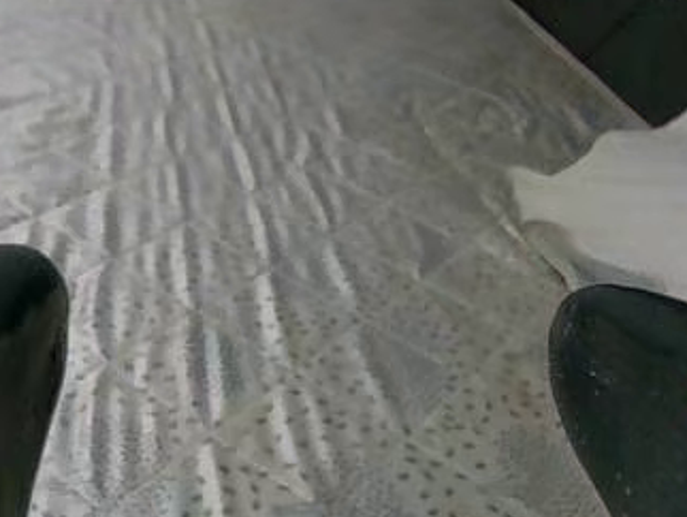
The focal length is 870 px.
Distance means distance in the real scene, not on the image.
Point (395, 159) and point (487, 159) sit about 118 mm from each other.
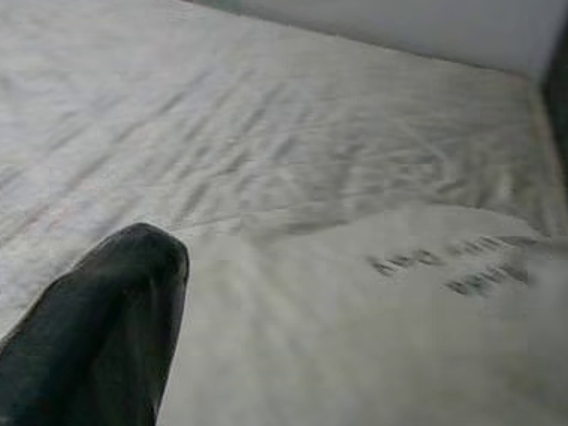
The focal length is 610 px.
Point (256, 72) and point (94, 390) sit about 1095 mm from each other.
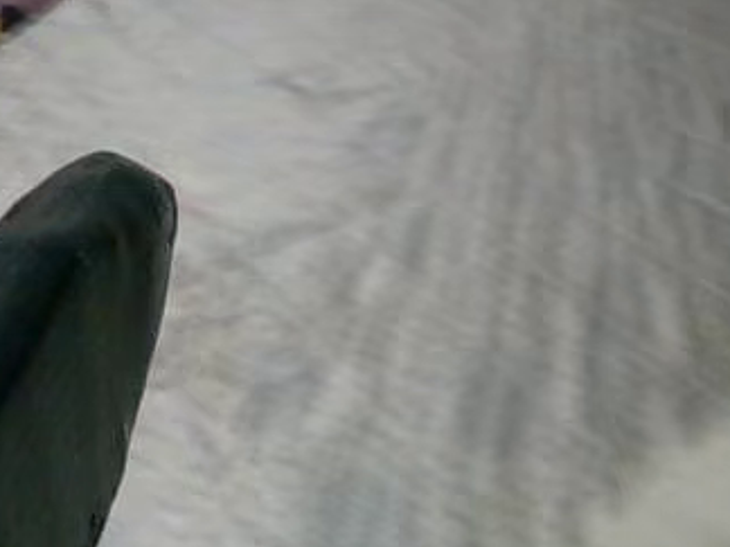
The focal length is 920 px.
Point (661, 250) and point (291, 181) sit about 330 mm from each other.
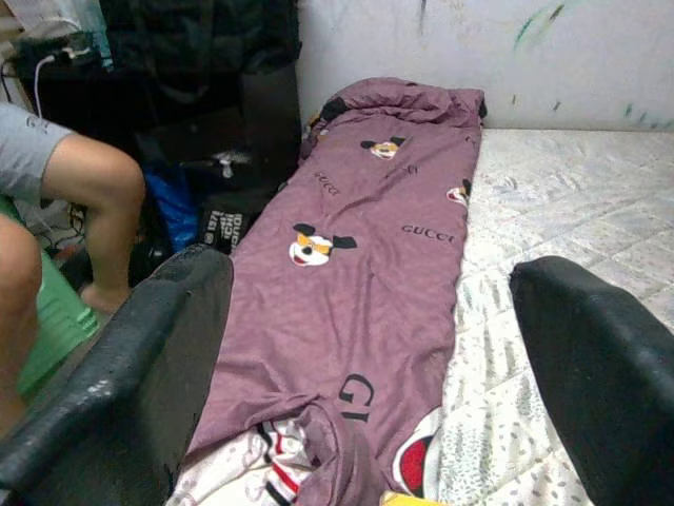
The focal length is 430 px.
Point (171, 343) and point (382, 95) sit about 1295 mm from each other.
